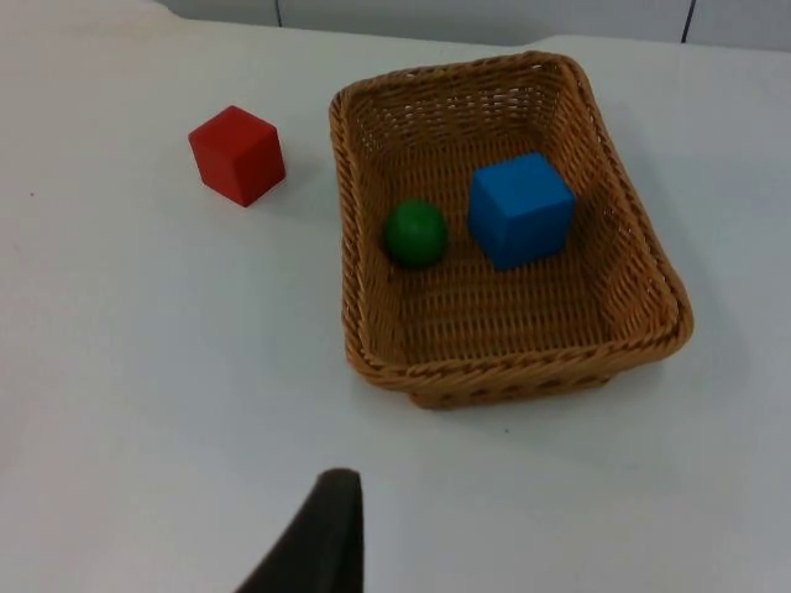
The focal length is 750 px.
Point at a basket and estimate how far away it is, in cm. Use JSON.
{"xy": [372, 358], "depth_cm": 40.2}
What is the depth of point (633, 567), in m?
0.39
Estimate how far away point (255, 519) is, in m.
0.41
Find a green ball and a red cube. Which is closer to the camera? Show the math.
Green ball: pixel (414, 234), depth: about 48.9 cm
Red cube: pixel (237, 153), depth: about 54.9 cm
Depths: 48.9 < 54.9
Closer to the camera: green ball
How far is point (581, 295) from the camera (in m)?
0.49
